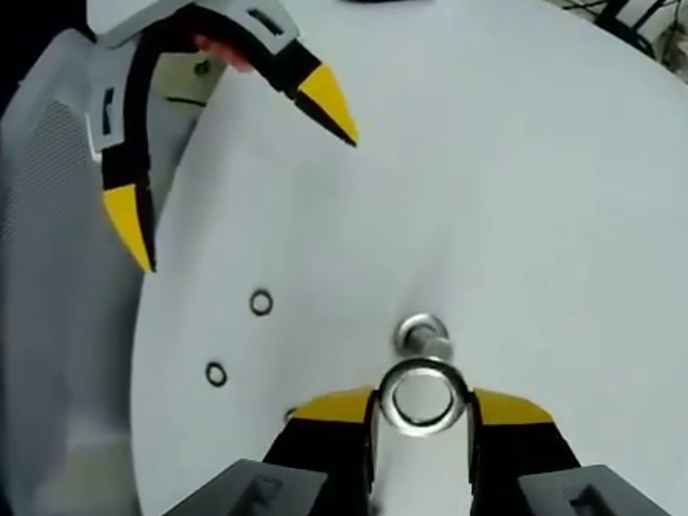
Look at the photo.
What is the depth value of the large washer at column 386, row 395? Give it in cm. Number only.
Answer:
12.3
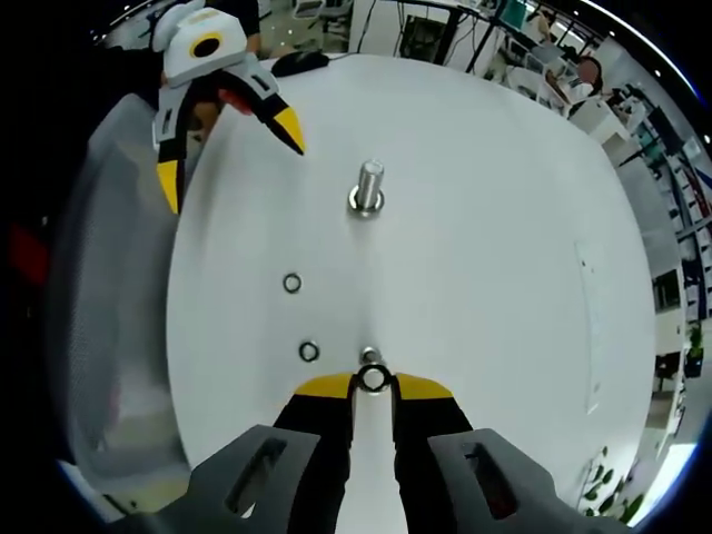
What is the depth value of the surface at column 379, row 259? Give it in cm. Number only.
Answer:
23.1
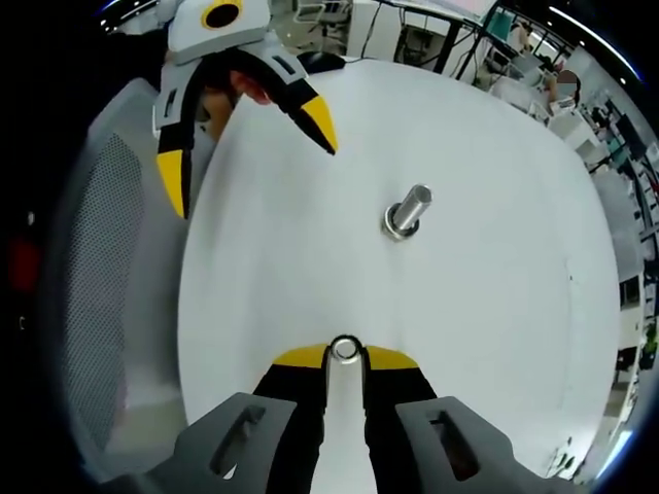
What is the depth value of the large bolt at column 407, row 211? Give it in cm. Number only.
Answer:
17.1
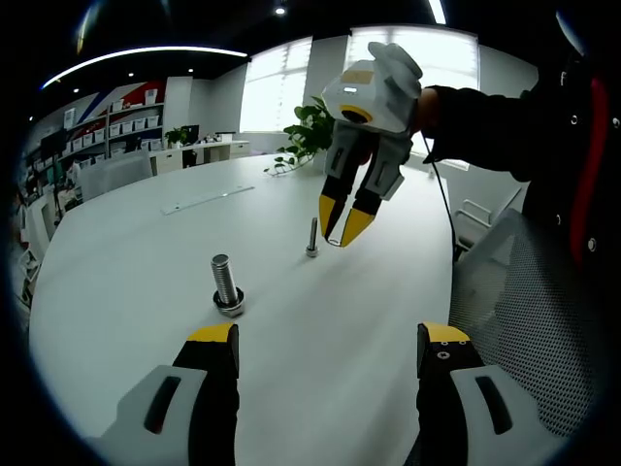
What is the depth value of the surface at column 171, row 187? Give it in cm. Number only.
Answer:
57.9
